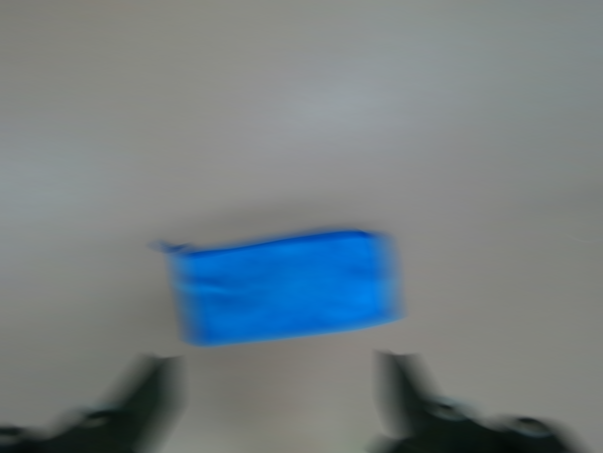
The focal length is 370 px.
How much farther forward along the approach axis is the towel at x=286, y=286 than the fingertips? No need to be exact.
The towel at x=286, y=286 is 36 centimeters ahead.

